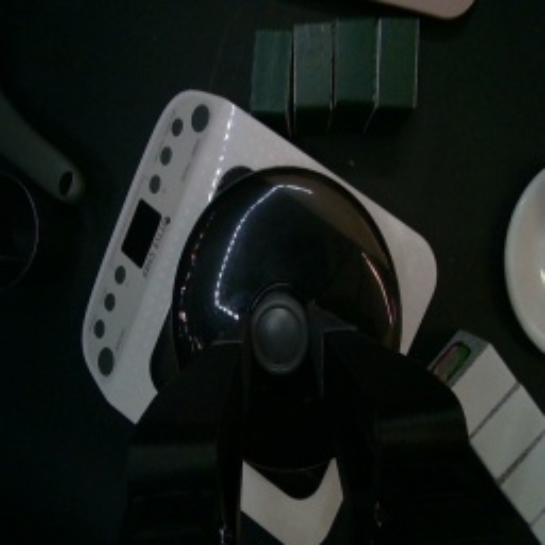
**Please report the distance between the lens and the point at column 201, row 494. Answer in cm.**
6.9

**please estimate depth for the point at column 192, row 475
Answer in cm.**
6.9

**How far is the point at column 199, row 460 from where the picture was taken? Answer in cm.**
6.9

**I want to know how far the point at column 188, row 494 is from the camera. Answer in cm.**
6.9

